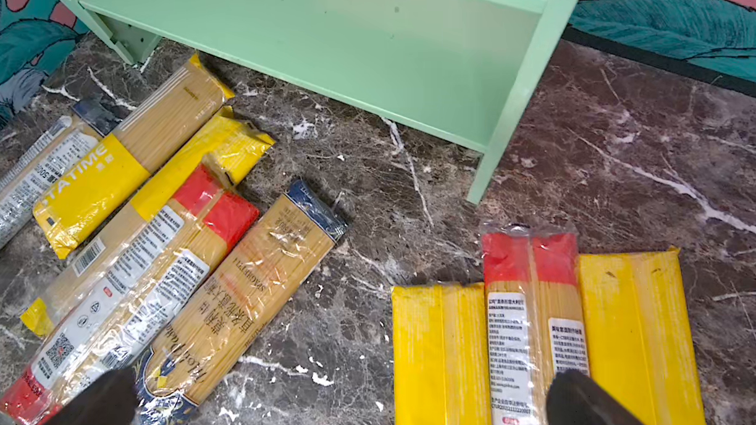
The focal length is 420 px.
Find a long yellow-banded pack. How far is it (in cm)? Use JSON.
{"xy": [131, 153], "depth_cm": 50.8}
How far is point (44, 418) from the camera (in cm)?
39.2
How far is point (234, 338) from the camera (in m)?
0.40
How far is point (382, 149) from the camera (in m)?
0.49
